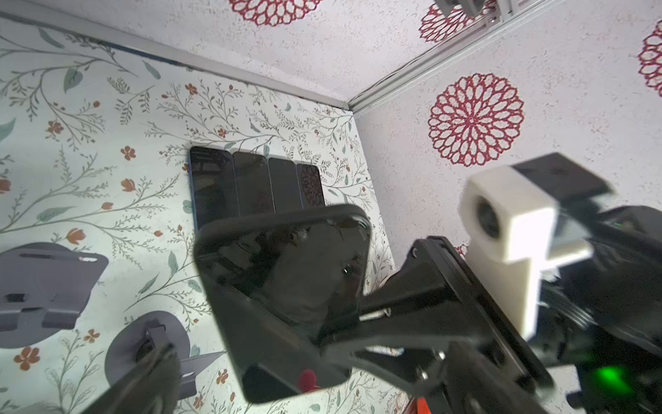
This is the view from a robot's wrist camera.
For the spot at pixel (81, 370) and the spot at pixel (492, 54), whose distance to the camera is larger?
spot at pixel (492, 54)

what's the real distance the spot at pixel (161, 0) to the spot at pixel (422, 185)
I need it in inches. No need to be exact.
27

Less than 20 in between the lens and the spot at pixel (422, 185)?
No

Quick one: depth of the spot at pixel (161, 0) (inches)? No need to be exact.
15

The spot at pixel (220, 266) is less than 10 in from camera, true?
Yes

